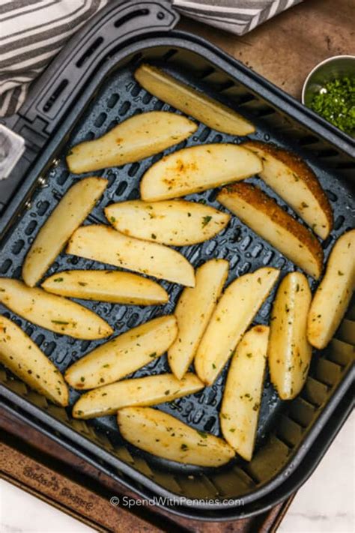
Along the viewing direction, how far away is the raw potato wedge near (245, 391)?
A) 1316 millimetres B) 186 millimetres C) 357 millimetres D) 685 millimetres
D
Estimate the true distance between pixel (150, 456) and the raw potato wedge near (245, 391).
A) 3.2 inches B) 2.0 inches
A
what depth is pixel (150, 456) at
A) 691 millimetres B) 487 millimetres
A
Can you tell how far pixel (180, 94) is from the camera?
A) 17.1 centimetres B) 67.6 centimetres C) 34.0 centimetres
B
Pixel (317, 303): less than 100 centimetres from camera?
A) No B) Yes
B
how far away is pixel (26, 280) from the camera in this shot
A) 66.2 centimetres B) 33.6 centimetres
A
